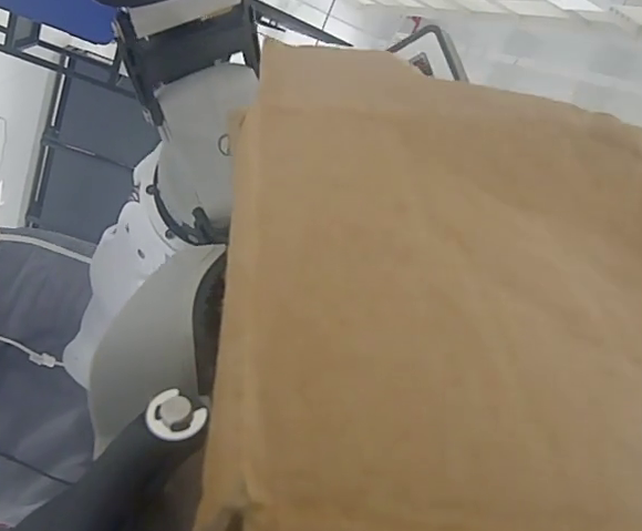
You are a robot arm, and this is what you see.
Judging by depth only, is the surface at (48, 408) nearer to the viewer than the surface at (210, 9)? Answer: no
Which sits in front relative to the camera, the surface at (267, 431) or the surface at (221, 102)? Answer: the surface at (267, 431)
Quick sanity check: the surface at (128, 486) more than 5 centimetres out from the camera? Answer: yes
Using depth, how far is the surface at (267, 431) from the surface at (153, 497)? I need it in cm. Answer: 2.7 centimetres
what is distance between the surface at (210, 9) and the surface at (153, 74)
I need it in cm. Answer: 3.0 centimetres
